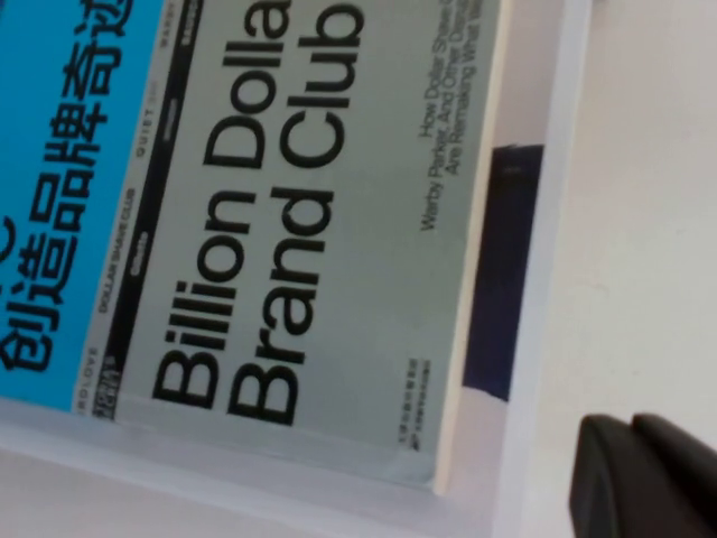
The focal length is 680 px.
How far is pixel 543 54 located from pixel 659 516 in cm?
18.4

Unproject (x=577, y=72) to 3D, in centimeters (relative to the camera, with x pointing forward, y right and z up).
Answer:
(22.8, 7.3, 7.0)

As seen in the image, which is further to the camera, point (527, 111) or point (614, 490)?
point (527, 111)

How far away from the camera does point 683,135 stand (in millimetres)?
258

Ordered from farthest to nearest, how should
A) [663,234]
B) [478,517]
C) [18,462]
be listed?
[18,462] → [663,234] → [478,517]

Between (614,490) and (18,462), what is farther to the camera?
(18,462)

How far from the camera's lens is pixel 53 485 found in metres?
0.289

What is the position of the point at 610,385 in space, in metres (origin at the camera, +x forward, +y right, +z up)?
(0.249, 0.092, -0.037)

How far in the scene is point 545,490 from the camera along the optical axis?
0.249 m

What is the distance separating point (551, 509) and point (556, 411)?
1.37 inches

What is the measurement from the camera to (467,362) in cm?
21.9

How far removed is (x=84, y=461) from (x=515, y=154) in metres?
0.191

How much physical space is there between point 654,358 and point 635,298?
0.073ft

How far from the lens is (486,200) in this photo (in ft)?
0.745

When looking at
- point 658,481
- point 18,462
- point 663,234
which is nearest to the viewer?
point 658,481

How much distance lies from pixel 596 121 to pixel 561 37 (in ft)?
0.164

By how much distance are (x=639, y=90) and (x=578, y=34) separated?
0.052 m

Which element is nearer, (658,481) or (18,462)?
(658,481)

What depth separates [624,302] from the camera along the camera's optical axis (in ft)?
0.828

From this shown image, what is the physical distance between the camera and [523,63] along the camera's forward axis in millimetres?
233

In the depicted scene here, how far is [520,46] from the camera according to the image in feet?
0.768

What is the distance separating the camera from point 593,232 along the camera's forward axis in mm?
261

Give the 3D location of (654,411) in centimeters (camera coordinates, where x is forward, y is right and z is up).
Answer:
(24.3, 10.6, -4.5)
